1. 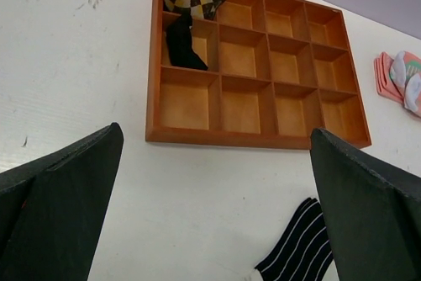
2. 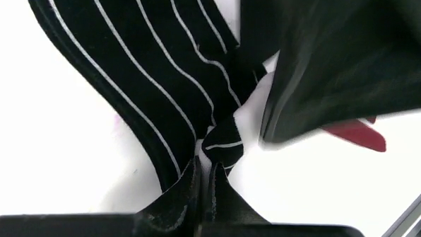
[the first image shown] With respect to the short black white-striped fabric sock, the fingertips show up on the left side of the frame.
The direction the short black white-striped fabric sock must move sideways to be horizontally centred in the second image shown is right.
